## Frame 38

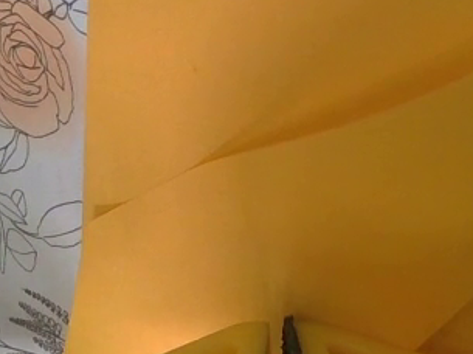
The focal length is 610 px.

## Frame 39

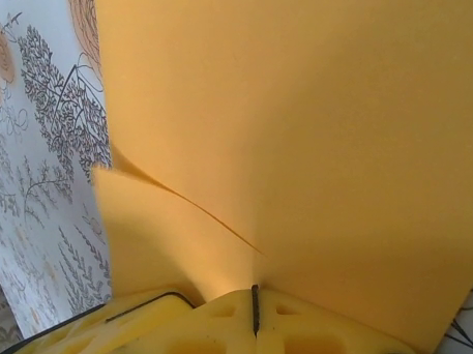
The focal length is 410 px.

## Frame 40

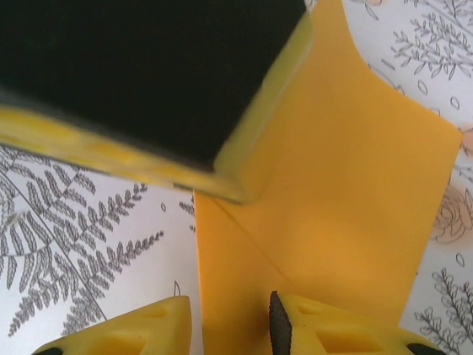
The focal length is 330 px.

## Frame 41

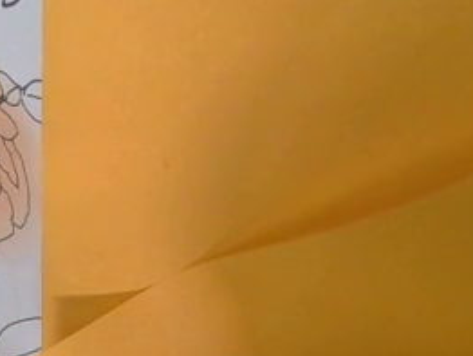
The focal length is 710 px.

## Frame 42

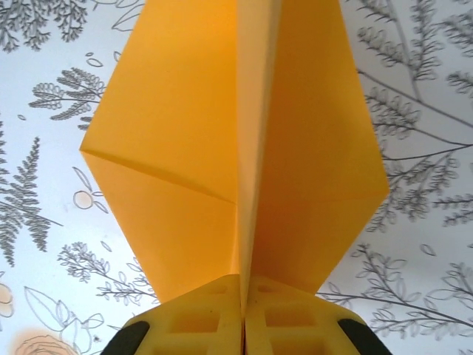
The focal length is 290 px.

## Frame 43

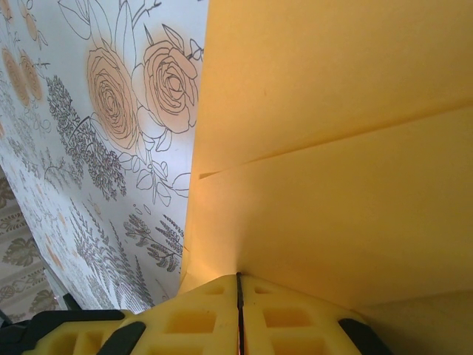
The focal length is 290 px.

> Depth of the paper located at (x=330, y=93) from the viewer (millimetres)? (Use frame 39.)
60
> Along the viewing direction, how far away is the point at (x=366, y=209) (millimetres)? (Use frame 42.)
82
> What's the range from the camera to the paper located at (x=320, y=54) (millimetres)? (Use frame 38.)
71
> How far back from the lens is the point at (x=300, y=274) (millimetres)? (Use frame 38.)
87
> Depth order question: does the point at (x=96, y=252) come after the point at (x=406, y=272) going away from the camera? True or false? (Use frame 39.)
True.
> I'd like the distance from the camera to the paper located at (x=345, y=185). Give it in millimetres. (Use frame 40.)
129
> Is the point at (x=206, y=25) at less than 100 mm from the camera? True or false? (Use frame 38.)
True.
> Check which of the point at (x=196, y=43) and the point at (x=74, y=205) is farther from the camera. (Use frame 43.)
point at (x=74, y=205)
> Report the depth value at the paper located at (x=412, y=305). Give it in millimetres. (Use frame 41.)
71
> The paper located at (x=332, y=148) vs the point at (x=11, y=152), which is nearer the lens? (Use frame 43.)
paper located at (x=332, y=148)
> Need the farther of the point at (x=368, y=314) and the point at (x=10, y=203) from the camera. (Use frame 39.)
point at (x=10, y=203)
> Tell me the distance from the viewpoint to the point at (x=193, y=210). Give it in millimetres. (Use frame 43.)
98
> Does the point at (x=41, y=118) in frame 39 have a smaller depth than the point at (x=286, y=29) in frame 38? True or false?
False.
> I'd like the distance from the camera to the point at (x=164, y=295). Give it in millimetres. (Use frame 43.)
150
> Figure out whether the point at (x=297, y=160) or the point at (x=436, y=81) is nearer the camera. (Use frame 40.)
point at (x=297, y=160)
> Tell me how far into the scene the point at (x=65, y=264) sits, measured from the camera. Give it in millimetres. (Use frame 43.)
377
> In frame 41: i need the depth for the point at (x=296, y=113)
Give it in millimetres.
72
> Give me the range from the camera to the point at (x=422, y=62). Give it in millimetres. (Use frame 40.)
160
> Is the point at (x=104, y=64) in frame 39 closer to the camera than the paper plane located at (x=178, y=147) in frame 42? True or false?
False.
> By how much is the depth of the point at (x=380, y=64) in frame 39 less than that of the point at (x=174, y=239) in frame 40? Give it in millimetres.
71
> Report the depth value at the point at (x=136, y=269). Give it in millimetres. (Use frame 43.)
168
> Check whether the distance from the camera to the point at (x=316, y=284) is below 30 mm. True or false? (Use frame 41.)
False.
